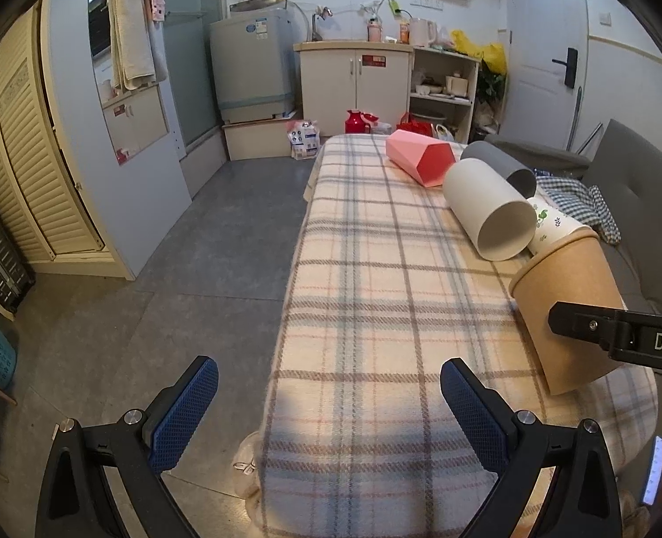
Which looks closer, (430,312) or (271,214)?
(430,312)

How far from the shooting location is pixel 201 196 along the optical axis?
142.0 centimetres

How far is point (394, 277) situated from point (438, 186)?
196mm

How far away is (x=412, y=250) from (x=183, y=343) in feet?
2.54

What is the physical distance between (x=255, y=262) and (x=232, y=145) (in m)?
1.20

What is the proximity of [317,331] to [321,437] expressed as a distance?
7.4 cm

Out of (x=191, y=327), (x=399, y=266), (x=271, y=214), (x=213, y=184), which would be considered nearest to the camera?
(x=399, y=266)

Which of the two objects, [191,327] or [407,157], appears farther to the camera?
[191,327]

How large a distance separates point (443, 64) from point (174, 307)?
2.19 meters

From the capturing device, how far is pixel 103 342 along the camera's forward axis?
0.72m

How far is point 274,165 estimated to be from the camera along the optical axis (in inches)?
65.28

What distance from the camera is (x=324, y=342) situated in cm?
17.8

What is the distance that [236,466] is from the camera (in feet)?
1.31

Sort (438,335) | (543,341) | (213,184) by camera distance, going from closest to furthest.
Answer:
(543,341) → (438,335) → (213,184)

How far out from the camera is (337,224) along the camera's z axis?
27.1 cm

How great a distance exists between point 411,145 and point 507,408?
333mm

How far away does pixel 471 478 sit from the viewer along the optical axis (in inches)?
4.15

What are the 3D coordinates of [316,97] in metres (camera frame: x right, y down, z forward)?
(-0.093, -1.139, 1.549)

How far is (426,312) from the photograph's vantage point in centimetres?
19.4

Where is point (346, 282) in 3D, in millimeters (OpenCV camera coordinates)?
(13, 11, 217)

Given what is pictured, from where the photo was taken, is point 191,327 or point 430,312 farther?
point 191,327

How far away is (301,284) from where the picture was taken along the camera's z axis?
216mm

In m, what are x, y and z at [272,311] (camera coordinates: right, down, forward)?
(-0.184, 0.133, 0.836)
